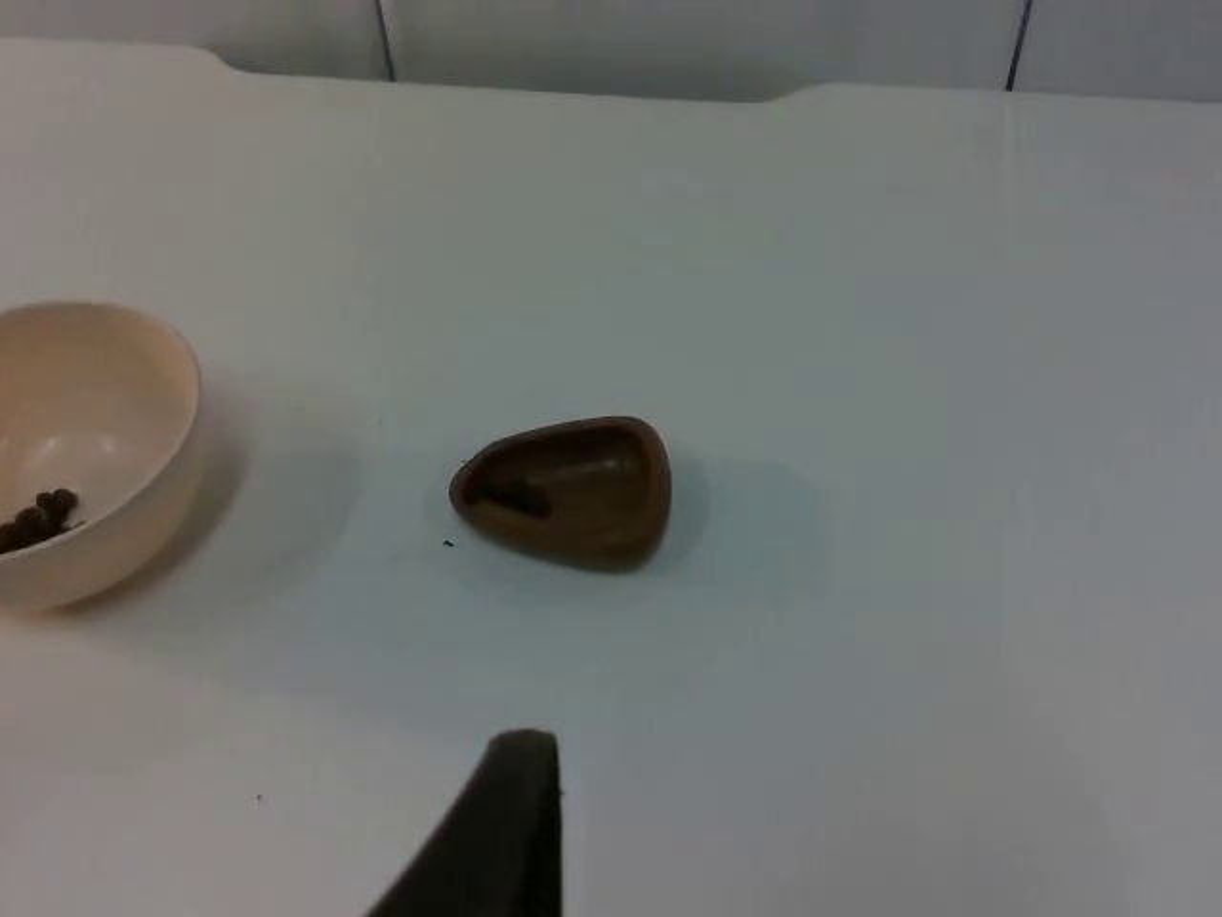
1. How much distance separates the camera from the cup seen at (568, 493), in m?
0.501 m
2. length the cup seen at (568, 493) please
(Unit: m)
0.094 m
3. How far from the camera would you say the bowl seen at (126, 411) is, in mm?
539 mm
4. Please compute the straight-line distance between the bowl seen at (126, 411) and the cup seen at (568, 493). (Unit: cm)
21.1 cm
